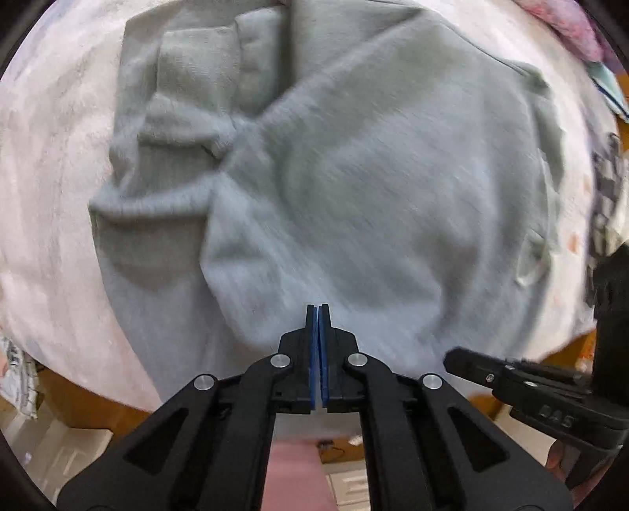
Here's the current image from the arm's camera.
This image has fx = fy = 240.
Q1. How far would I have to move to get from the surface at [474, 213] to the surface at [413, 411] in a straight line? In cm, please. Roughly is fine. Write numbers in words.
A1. Fourteen centimetres.

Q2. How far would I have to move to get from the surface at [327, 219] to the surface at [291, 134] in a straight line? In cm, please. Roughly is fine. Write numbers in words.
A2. Five centimetres.

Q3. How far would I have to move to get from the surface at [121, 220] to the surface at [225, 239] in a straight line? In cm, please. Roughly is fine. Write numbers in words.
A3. Seven centimetres.

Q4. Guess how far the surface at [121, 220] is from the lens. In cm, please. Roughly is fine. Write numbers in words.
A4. Eleven centimetres.

